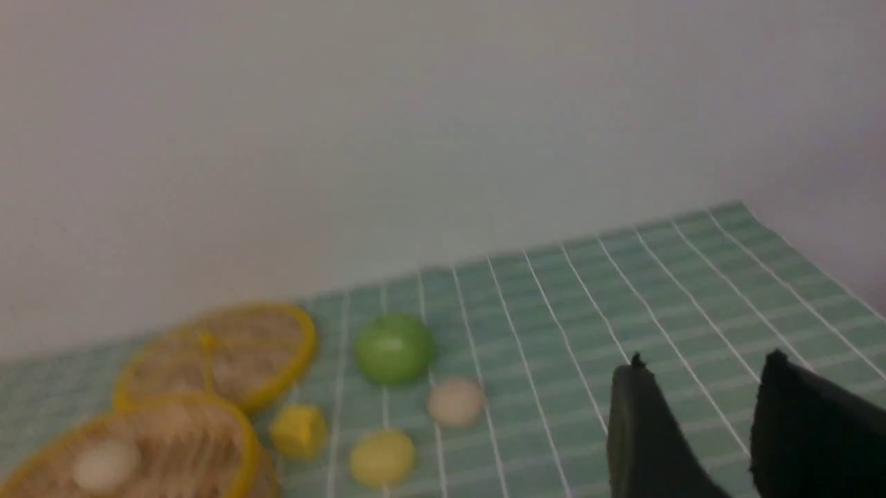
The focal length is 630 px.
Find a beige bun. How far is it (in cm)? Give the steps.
Location: (454, 401)
Opposite edges: (427, 402), (485, 402)
Span in pixels = 485 − 427 = 58 px
Physical span ≈ 5.5 cm
Depth = focal length × physical span ÷ span in pixels = 630 × 5.5 ÷ 58 = 59.7 cm
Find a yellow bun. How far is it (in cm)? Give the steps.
Location: (382, 456)
Opposite edges: (350, 470), (416, 449)
Span in pixels = √((416 − 350)² + (470 − 449)²) = 69 px
Physical span ≈ 5.8 cm
Depth = focal length × physical span ÷ span in pixels = 630 × 5.8 ÷ 69 = 53.0 cm
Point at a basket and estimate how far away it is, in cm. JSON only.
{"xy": [228, 422], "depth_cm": 57.6}
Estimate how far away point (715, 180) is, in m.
0.806
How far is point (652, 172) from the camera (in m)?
0.794
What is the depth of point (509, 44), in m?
0.688
